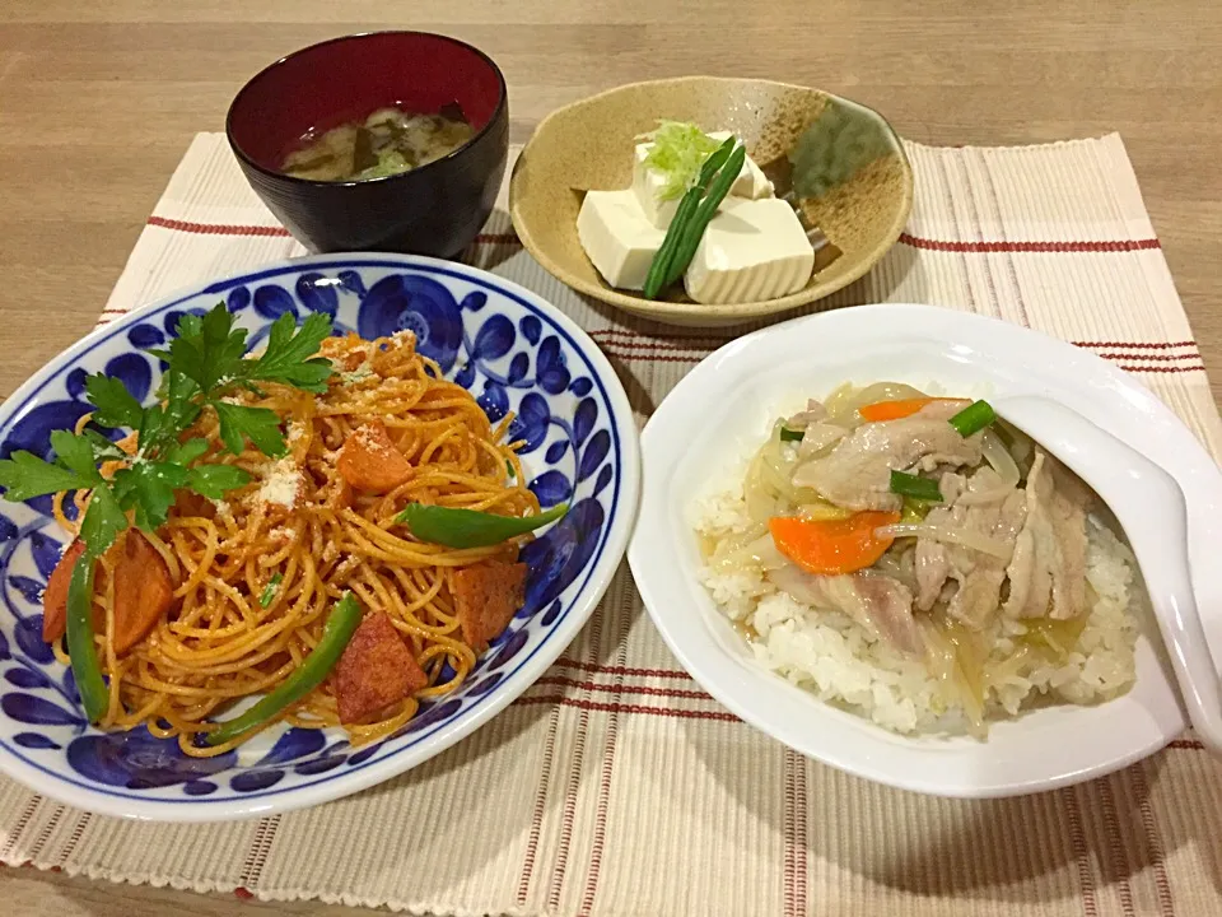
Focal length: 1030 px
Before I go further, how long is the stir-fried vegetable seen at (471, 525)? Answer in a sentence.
It comes to about 2.2 inches.
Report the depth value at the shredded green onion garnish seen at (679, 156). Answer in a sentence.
I'd say 16.9 inches.
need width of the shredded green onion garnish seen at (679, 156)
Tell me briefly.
Around 1.3 inches across.
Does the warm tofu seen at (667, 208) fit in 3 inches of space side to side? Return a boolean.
True
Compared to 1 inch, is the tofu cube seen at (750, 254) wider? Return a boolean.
True
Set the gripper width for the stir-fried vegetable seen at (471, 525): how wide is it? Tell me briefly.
roughly 0.5 inches
